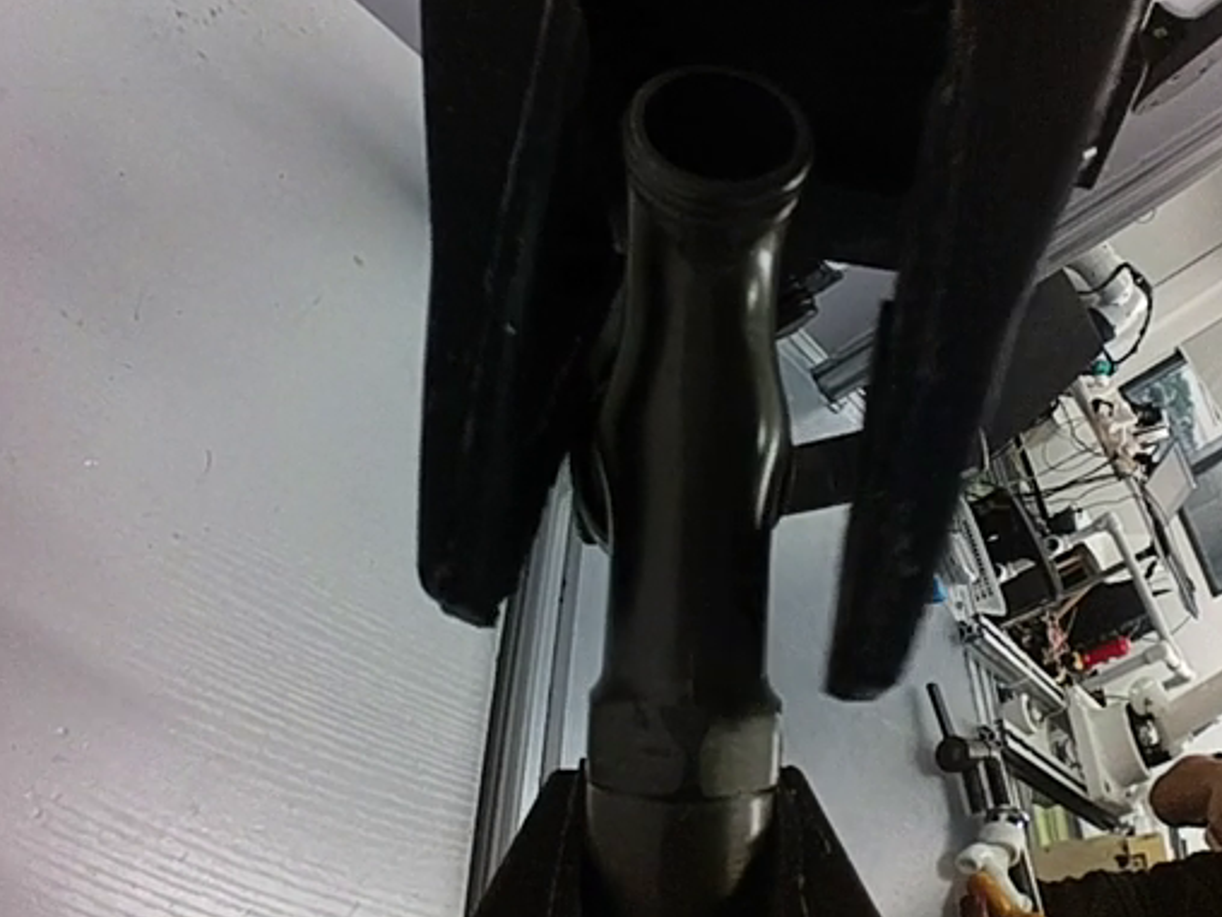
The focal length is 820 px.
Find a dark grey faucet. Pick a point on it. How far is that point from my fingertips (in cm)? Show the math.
Where the fingertips would meet: pixel (684, 794), depth ~ 9.4 cm
Dark grey faucet: pixel (684, 444), depth ~ 8.0 cm
Forward = object depth - fingertip depth = 8.0 - 9.4 = -1.4 cm
Right of the fingertips ~ 0.0 cm
Down from the fingertips ~ -4.5 cm
Total distance = sqrt(forward**2 + right**2 + down**2) = sqrt((-1.4)**2 + 0.0**2 + (-4.5)**2) = 4.7 cm
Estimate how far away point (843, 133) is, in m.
0.108
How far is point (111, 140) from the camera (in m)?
0.296
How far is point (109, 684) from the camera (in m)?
0.202
